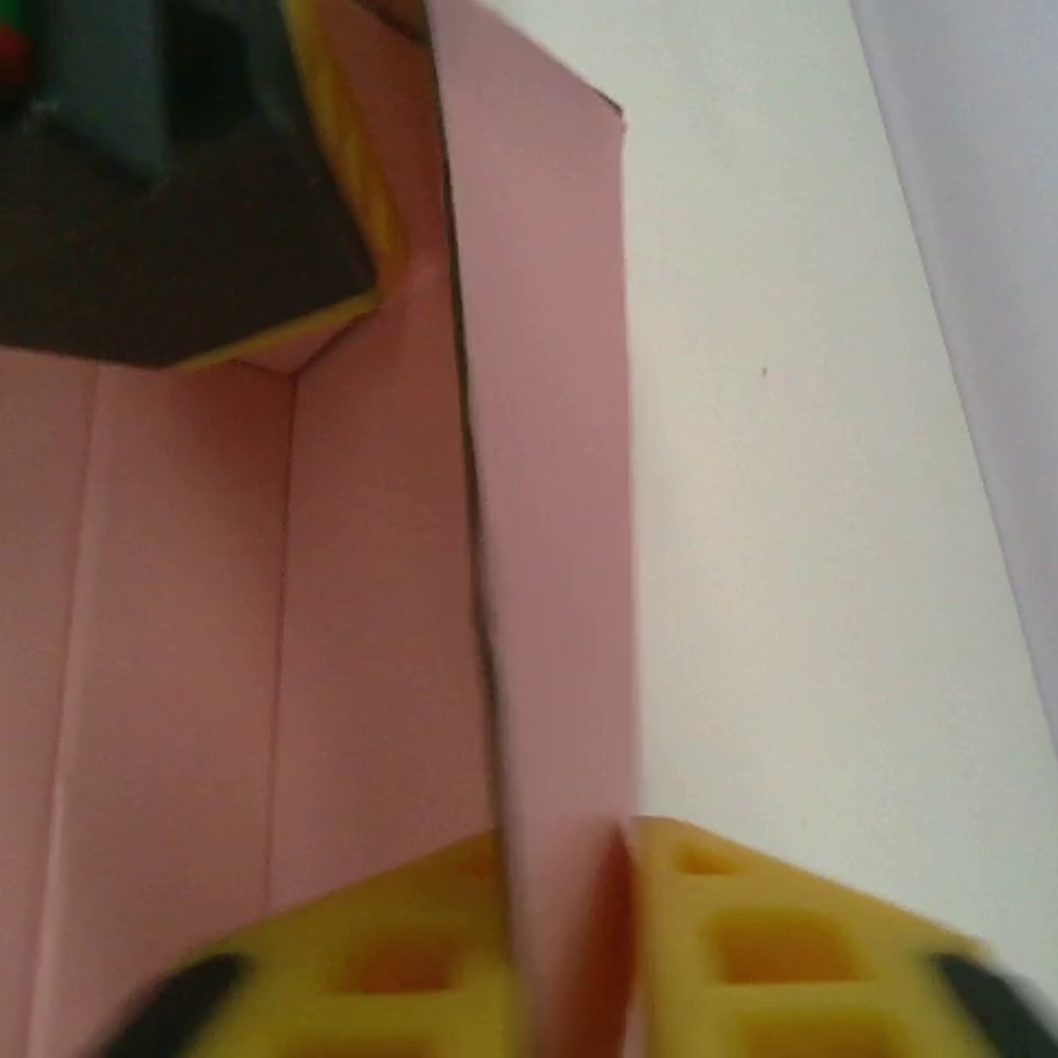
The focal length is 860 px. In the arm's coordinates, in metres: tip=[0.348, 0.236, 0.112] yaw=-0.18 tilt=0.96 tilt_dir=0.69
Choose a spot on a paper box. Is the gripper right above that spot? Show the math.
Paper box: pixel (241, 633)
Where the gripper would land: (229, 797)
Error right in the image ≈ -0.001 m
Error up in the image ≈ 0.032 m
Image right, in the arm's axes = (cos(yaw), sin(yaw)) = (cos(-0.18), sin(-0.18)) = (0.984, -0.179)
Image up, in the arm's axes = (-sin(yaw), cos(yaw)) = (0.179, 0.984)
Move = error right * image right + error up * image up = -0.001 * (0.984, -0.179) + 0.032 * (0.179, 0.984) = (0.005, 0.032) m
New position = tip + move = (0.348, 0.236) + (0.005, 0.032) = (0.353, 0.268) m
Length of the move = sqrt(0.005^2 + 0.032^2) = 0.032 m
Lined up (within 0.02 m)? 0.032 >= 0.02, so no
